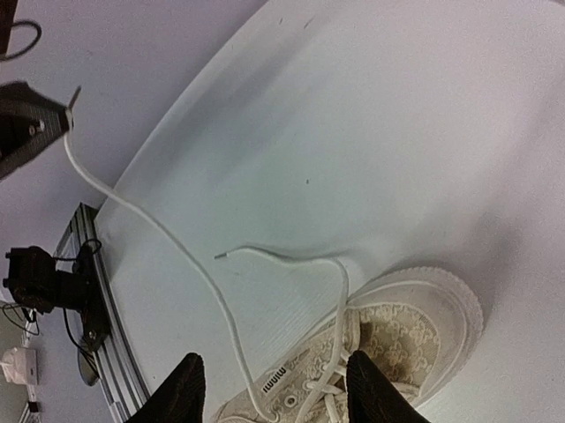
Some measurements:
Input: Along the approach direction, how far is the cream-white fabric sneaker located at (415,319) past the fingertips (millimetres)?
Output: 57mm.
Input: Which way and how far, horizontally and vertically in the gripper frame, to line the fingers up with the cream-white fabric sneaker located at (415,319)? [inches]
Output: Go 3.3in right and 1.8in down.
